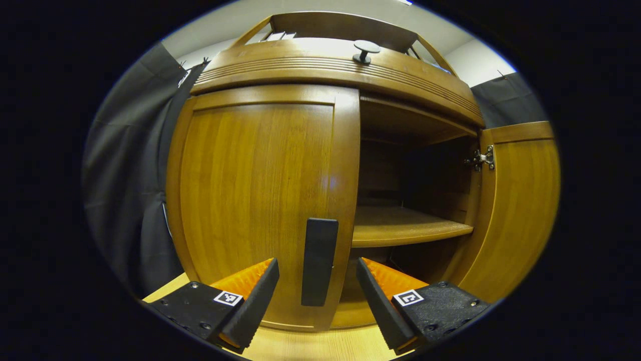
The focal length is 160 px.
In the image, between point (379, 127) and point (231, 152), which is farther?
point (379, 127)

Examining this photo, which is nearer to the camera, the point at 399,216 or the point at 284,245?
the point at 284,245

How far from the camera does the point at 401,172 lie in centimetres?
51.8

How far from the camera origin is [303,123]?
0.578ft

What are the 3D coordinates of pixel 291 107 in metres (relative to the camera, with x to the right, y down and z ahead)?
(-0.035, -0.106, 0.174)

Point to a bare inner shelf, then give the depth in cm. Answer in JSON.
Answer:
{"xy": [405, 228], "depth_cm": 24.6}

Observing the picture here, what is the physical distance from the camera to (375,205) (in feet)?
1.669

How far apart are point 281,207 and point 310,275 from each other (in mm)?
93

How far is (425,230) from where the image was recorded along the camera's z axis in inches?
8.75

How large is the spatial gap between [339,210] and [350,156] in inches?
2.81

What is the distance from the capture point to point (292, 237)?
0.180 metres

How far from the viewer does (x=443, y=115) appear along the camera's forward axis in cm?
19.0

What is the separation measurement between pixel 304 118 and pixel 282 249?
0.182 metres

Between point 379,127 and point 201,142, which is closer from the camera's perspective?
point 201,142

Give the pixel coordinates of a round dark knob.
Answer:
[365,49]

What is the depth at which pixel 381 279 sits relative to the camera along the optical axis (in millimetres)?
95

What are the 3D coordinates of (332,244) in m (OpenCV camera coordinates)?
(0.013, 0.068, 0.144)

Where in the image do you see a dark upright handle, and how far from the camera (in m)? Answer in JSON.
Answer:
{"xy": [319, 260], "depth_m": 0.144}

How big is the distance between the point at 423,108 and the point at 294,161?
224mm

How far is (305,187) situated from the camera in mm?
179
